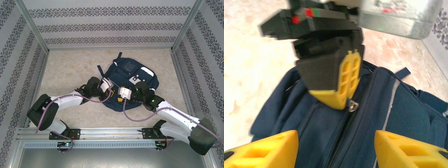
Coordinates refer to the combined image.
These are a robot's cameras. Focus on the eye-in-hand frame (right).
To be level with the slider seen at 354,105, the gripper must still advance 6 cm.
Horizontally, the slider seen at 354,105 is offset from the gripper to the right.
